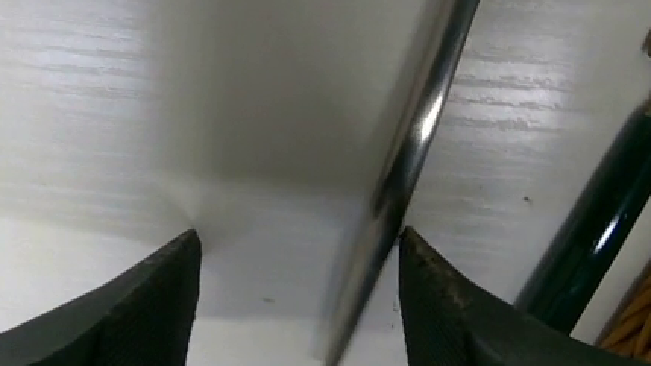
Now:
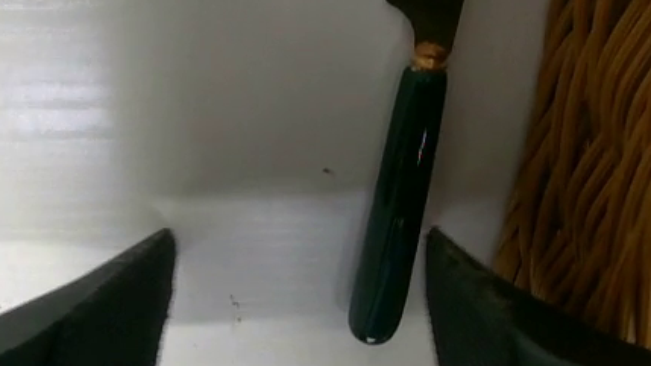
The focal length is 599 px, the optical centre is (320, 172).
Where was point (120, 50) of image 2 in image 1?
[386, 65]
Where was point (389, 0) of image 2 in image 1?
[647, 52]
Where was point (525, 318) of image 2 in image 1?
on the gripper
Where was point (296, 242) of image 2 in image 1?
[478, 260]
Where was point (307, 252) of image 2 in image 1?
[484, 270]
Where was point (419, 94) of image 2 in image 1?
out of view
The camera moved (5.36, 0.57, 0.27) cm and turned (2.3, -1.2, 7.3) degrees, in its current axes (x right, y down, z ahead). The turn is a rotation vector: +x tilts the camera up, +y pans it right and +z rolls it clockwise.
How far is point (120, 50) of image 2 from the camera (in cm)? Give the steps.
Same point in image 1: (386, 65)
Lens distortion: small
With the camera's turn undone = (386, 65) rotated by (-2.3, 1.2, -7.3) degrees = (386, 81)
Shift in x = 386 − 120 = 266 px
Pixels from centre = 386 − 320 = 66 px
Depth = (focal length × move right − pixels from centre × move ahead) / shift = (599 × 5.36 − 66 × 0.27) / 266 = (3210.64 − 17.82) / 266 = 3192.82 / 266 = 12.0 cm
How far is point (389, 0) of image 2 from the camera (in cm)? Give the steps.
Same point in image 1: (647, 52)
Lens distortion: small
With the camera's turn undone = (647, 52) rotated by (-2.3, 1.2, -7.3) degrees = (644, 34)
Shift in x = 644 − 389 = 255 px
Pixels from centre = 644 − 320 = 324 px
Depth = (focal length × move right − pixels from centre × move ahead) / shift = (599 × 5.36 − 324 × 0.27) / 255 = (3210.64 − 87.48) / 255 = 3123.16 / 255 = 12.2 cm
